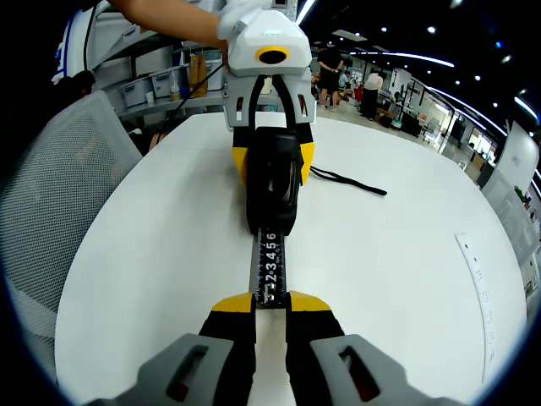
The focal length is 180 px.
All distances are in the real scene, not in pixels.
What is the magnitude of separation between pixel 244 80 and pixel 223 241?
16.8 cm

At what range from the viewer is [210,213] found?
0.628 ft

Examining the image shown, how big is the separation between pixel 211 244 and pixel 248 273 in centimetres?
4.8

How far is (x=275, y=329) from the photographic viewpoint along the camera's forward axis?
114 mm

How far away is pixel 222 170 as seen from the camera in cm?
25.0

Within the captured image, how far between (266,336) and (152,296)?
0.342 feet

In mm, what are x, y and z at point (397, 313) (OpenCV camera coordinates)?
(120, 100, 117)

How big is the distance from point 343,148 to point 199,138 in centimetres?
29.9

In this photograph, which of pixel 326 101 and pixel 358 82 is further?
pixel 358 82

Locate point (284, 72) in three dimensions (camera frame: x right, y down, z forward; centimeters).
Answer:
(1.3, -14.0, 14.5)

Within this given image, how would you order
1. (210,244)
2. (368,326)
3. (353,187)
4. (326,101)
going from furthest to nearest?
(326,101)
(353,187)
(210,244)
(368,326)

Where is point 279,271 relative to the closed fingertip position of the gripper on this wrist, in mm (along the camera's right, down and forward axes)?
(2, -12, 9)

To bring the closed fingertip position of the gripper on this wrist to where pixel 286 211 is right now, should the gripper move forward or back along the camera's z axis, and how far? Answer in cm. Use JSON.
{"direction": "forward", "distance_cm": 3.2}

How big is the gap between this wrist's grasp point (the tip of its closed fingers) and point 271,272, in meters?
0.014

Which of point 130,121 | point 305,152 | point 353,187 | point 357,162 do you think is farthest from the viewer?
point 130,121

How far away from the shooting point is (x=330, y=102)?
3623mm

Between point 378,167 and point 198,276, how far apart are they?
1.113ft

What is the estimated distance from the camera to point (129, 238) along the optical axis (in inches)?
6.11

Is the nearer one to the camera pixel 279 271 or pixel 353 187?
pixel 279 271

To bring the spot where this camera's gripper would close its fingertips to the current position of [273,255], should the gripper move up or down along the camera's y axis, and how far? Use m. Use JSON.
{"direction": "up", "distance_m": 0.022}

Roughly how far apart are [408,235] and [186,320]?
265 millimetres

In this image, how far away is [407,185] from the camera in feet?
0.872

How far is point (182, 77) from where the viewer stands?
2.818 ft

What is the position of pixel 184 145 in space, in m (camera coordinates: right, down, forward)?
(-0.172, -0.122, 0.306)

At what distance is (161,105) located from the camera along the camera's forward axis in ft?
2.641

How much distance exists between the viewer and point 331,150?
32.1 centimetres
